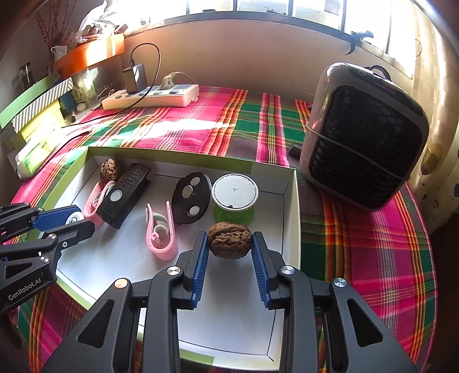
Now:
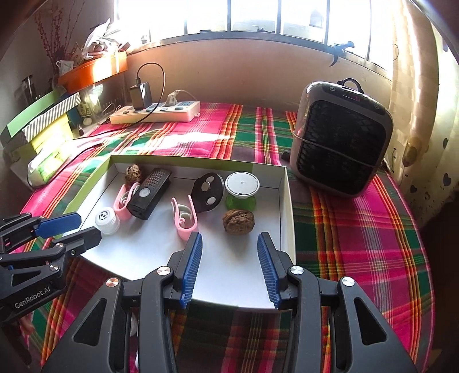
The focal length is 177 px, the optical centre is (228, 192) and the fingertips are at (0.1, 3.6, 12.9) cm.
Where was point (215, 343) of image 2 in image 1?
out of view
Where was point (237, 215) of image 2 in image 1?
[229, 232]
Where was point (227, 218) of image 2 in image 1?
[214, 233]
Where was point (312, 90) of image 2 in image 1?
[334, 72]
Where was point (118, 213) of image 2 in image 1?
[88, 218]
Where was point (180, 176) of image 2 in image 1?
[162, 173]
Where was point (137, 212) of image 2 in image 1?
[107, 219]
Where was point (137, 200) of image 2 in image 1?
[107, 204]
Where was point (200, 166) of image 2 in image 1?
[187, 162]
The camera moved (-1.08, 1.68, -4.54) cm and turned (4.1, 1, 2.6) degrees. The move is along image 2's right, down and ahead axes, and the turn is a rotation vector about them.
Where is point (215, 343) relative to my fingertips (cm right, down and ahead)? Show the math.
In image 1: out of view, so can't triangulate
Depth ≈ 10.0 cm
Right of the camera ≈ -1.0 cm
Down from the camera ≈ 11.7 cm
Offset = (right, down, depth) - fingertips = (-1.0, 11.7, 10.0) - (0.1, 3.6, 12.9) = (-1.1, 8.1, -2.9) cm
Between the fingers? no
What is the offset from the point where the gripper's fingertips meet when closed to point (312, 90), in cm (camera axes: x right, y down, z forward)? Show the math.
In image 1: (334, 72)
Lens distortion: too large to triangulate
Depth ≈ 15.2 cm
Right of the camera ≈ 9.1 cm
Down from the camera ≈ -11.1 cm
Offset = (right, down, depth) - fingertips = (9.1, -11.1, 15.2) - (0.1, 3.6, 12.9) = (9.0, -14.7, 2.3) cm
Between the fingers? no
